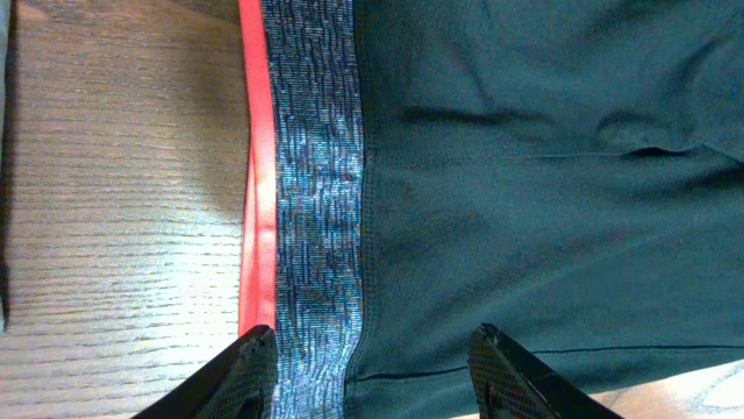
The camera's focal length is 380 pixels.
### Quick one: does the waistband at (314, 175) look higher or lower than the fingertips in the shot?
higher

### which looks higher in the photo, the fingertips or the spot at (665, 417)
the fingertips

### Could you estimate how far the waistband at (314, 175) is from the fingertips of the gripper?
91 millimeters

